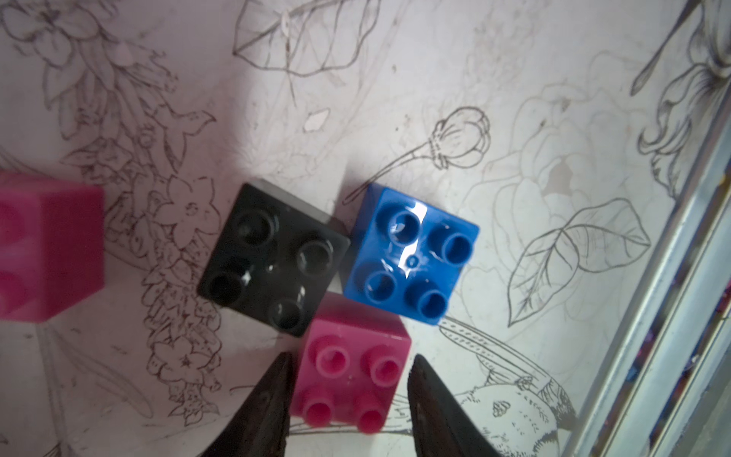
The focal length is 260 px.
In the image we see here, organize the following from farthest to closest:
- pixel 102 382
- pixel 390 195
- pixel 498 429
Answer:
1. pixel 498 429
2. pixel 102 382
3. pixel 390 195

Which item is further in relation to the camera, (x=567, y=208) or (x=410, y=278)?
(x=567, y=208)

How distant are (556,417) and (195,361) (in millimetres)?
159

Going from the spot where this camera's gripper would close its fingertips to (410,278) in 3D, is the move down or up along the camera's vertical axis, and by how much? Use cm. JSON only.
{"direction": "up", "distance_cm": 3.6}

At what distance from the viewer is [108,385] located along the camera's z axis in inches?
3.56

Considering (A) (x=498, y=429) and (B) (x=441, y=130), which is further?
(A) (x=498, y=429)

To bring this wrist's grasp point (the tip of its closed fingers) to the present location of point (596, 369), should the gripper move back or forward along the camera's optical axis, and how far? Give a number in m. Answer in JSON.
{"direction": "forward", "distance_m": 0.022}

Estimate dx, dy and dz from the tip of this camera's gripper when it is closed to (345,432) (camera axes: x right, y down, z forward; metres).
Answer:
(-0.004, 0.031, 0.012)

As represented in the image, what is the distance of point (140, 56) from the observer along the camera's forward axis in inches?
2.86

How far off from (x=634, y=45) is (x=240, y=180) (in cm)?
14.2

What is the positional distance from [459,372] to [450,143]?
0.088 metres

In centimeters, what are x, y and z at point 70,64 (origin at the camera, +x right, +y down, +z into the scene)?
(-7.9, -4.2, 7.1)

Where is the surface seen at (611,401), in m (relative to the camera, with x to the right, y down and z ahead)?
(0.121, 0.078, 0.120)

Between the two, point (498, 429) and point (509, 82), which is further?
point (498, 429)

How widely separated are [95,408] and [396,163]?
5.29 inches

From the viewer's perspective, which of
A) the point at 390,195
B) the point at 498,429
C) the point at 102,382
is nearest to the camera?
the point at 390,195

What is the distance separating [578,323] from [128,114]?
181 millimetres

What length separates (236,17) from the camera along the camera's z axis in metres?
0.074

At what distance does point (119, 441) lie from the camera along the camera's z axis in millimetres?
95

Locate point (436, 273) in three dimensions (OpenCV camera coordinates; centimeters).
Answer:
(2.4, 1.4, 7.5)

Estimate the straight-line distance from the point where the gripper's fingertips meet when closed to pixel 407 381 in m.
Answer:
0.024

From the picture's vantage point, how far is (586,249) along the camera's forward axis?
104 millimetres

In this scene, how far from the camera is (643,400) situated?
0.401ft

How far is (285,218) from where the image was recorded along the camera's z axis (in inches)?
2.63

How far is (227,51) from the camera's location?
0.075 m

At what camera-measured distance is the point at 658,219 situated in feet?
0.345

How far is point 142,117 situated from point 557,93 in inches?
5.32
